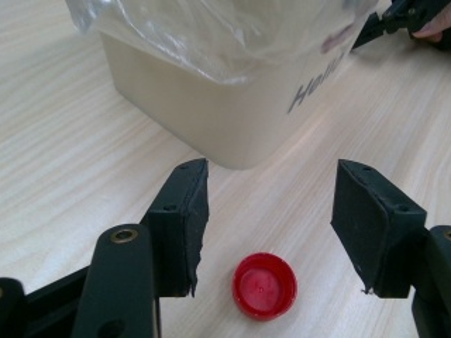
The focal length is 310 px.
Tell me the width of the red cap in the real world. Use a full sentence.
The real-world width of the red cap is close to 3.2 centimetres.

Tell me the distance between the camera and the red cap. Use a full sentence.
The red cap lies at roughly 16.6 centimetres from the camera.

